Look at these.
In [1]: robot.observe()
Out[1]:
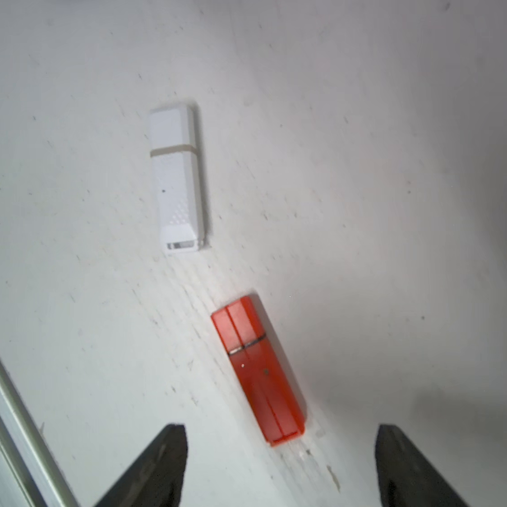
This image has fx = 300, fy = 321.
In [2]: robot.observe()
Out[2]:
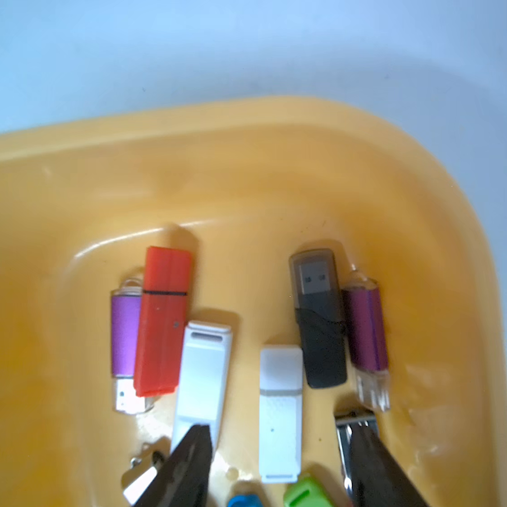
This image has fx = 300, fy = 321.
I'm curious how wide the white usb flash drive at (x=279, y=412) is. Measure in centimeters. 1.8 centimetres
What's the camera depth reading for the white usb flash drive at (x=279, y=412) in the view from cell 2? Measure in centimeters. 12.5 centimetres
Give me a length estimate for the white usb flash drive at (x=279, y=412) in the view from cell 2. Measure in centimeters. 5.6 centimetres
